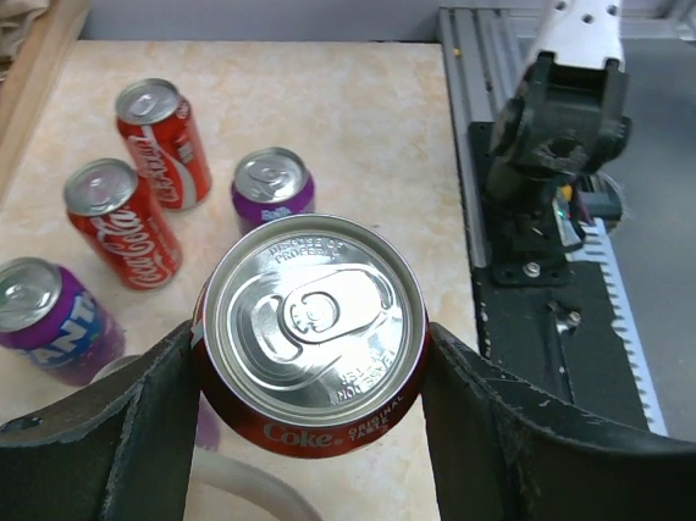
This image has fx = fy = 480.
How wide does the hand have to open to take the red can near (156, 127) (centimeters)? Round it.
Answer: 6
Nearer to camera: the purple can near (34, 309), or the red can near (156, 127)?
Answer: purple can
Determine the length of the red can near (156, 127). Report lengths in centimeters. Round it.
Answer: 12
